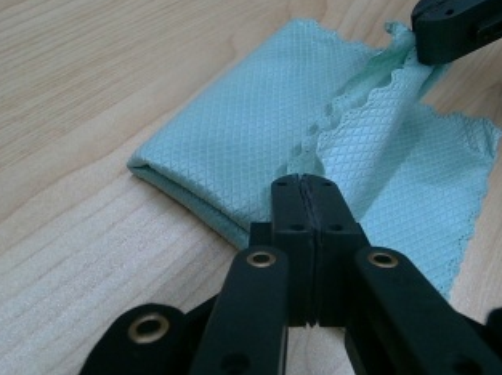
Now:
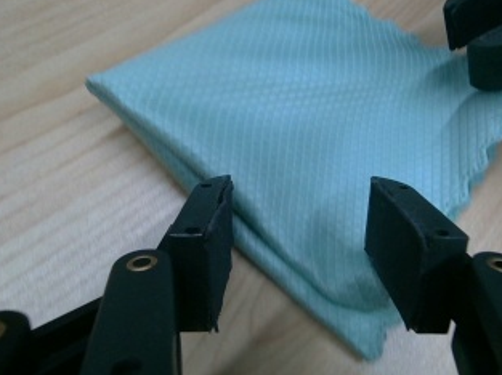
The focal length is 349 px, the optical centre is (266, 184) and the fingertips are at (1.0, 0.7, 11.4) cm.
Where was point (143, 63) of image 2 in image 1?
[171, 126]
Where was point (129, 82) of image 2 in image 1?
[161, 148]
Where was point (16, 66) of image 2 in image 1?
[55, 132]
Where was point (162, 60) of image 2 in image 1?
[186, 119]
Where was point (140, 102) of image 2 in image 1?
[171, 159]
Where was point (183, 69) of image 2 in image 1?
[203, 124]
